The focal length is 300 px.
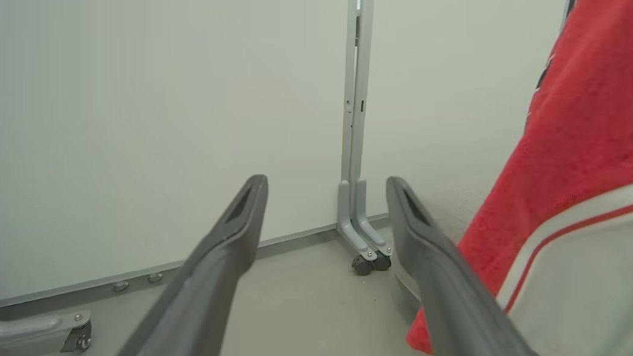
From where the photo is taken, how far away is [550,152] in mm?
166

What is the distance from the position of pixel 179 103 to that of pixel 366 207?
67.7 centimetres

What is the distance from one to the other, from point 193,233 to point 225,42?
50.3cm

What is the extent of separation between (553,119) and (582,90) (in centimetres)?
2.0

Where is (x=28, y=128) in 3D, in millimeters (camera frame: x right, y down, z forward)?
(-584, -100, 576)

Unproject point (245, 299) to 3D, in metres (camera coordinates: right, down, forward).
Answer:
(-0.188, 0.323, 0.797)

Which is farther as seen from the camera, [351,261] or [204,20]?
[351,261]

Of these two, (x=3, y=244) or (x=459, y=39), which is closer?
(x=3, y=244)

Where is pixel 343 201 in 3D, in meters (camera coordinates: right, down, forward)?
(0.090, 0.078, 0.986)

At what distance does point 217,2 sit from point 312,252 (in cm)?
75.3

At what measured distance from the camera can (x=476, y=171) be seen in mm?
1235

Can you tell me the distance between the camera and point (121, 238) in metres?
0.736

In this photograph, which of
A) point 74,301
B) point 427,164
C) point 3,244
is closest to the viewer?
point 3,244

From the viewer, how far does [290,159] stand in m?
0.863

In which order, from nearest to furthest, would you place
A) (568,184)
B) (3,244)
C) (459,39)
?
1. (568,184)
2. (3,244)
3. (459,39)

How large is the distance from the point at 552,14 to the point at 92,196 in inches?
66.08

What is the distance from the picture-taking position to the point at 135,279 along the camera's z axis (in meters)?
0.841

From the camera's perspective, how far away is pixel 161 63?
0.642 m

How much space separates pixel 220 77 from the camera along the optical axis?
70.6 cm

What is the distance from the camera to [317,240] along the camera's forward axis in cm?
104.4

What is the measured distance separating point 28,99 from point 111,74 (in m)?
0.159

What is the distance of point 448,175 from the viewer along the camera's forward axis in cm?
116.5
